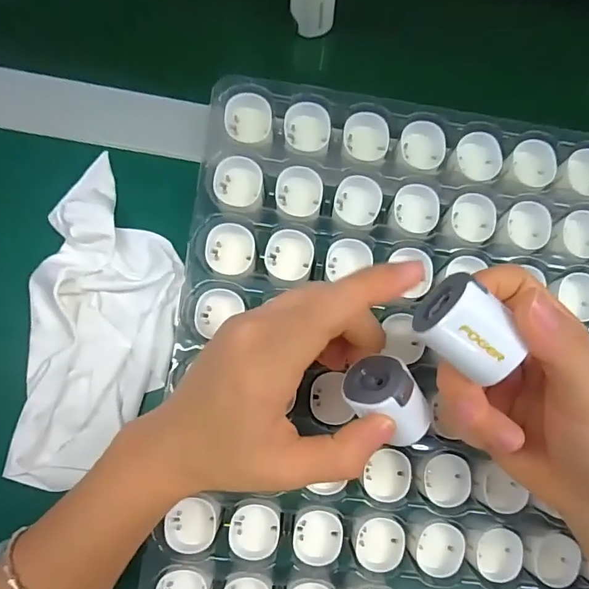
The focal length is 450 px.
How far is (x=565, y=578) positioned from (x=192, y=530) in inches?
8.79

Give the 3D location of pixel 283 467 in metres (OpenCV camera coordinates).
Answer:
(-0.004, 0.072, 0.177)

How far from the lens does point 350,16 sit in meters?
0.524

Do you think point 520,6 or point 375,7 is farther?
point 375,7

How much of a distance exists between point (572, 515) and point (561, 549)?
7.7 cm

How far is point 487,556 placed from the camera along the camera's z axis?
0.819ft

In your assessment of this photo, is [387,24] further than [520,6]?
Yes

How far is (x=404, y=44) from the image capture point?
514 mm

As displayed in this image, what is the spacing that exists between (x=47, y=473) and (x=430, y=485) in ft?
0.773

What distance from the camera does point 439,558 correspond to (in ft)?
0.807

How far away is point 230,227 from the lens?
0.280m

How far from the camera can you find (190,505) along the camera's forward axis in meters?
0.259

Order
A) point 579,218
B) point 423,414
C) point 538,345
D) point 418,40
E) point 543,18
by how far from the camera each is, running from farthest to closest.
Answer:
point 418,40 → point 543,18 → point 579,218 → point 423,414 → point 538,345

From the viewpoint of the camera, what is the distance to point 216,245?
0.288 metres

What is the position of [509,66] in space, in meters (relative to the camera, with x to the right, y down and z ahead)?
(0.214, -0.218, 0.468)

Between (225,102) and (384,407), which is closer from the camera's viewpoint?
(384,407)

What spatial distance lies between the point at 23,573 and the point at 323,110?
0.984 ft

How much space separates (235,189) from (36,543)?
0.735ft

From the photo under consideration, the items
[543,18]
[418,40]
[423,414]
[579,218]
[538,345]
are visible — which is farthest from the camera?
[418,40]

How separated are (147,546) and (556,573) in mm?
240

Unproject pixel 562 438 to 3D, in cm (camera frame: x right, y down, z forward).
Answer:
(11.4, 6.1, 17.5)

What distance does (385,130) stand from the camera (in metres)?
0.295

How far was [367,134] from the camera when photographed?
302mm
